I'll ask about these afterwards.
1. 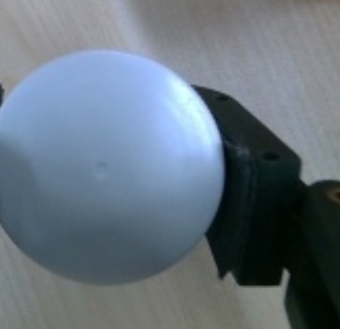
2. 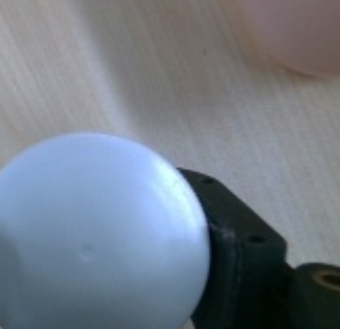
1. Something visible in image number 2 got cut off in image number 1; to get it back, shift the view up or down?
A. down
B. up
B
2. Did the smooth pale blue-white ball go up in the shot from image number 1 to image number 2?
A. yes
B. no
B
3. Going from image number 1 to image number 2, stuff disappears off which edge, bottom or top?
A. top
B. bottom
B
